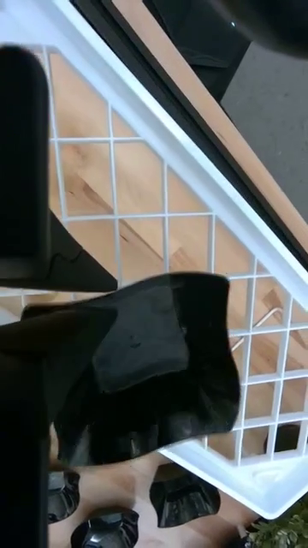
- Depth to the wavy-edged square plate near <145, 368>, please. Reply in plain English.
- Seen from the camera, the wavy-edged square plate near <145, 368> lies at a depth of 0.117 m.
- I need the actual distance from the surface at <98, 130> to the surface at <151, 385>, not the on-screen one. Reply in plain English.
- Going straight from the surface at <98, 130> to the surface at <151, 385> covers 0.229 m.
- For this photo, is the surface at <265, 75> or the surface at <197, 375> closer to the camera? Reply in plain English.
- Weighing the surface at <265, 75> against the surface at <197, 375> for camera distance, the nearer is the surface at <197, 375>.
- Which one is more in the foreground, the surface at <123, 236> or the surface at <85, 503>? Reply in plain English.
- Of the surface at <123, 236> and the surface at <85, 503>, the shallower in depth is the surface at <123, 236>.
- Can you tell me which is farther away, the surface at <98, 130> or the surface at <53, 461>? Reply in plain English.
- Of the surface at <98, 130> and the surface at <53, 461>, the more distant from the viewpoint is the surface at <53, 461>.
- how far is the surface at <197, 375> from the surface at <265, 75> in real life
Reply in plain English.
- The vector from the surface at <265, 75> to the surface at <197, 375> has a length of 1.255 m.
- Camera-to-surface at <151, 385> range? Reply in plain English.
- Looking through the camera, the surface at <151, 385> is about 0.118 m away.
